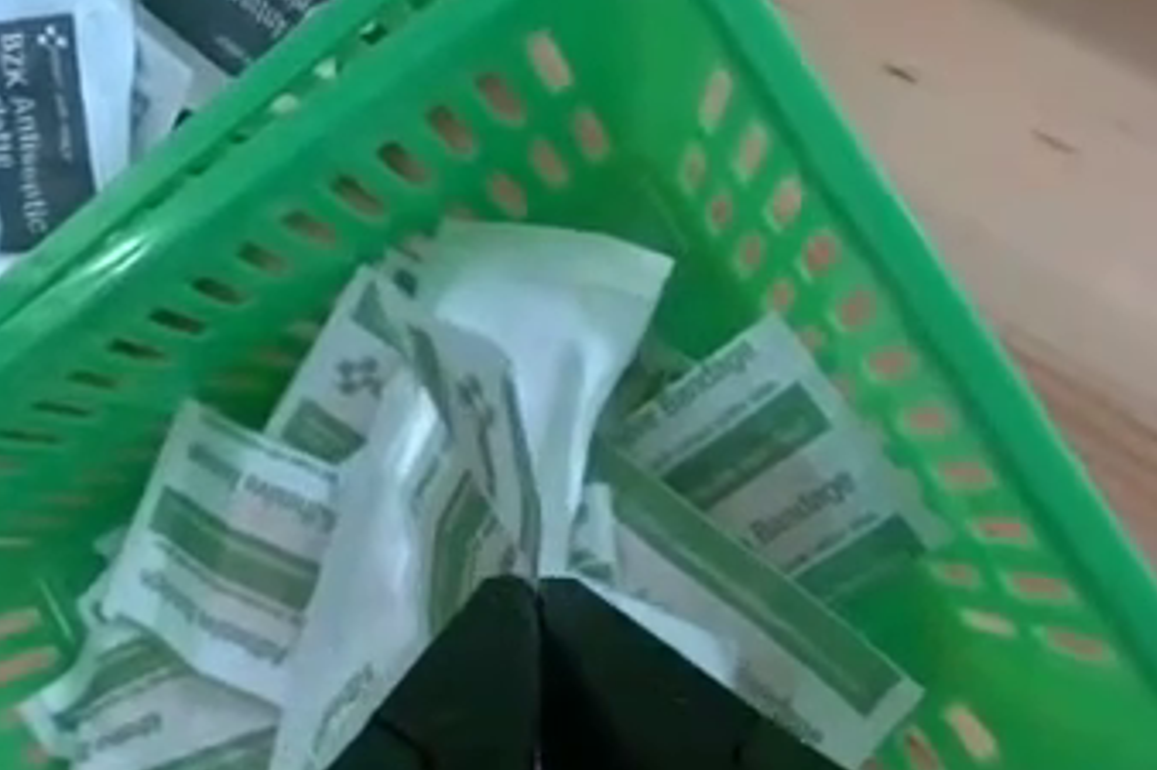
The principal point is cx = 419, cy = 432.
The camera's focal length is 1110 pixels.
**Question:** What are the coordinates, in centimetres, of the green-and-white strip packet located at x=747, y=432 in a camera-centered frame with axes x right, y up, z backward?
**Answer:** (3.9, -0.1, -13.5)

